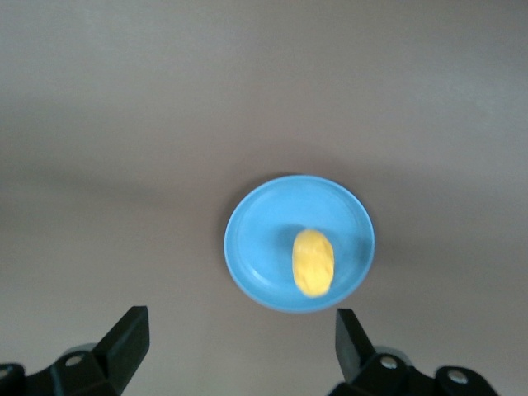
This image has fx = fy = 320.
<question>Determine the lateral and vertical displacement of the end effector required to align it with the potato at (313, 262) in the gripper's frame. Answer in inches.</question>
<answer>Right 2.8 inches, down 1.7 inches.</answer>
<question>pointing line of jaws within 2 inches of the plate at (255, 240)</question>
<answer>Yes.</answer>
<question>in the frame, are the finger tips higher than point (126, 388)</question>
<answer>Yes.</answer>
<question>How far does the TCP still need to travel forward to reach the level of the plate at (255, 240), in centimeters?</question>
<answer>26.9 centimeters.</answer>
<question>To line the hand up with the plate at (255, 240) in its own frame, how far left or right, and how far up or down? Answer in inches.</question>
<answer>Left 0.1 inches, down 1.1 inches.</answer>
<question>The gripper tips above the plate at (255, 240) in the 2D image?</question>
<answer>No.</answer>
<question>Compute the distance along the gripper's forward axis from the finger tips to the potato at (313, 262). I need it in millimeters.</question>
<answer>221 millimeters.</answer>
